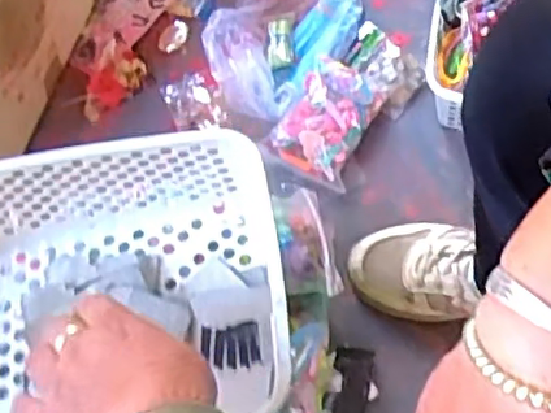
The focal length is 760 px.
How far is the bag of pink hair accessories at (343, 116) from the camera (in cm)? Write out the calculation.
Endpoints: (393, 41), (291, 171)
Actual size ≈ 18.9 cm
Apparent size = √((393 - 291)² + (171 - 41)²) = 165 px
Depth = focal length × actual size / apparent size = 760 × 18.9 / 165 = 87.1 cm
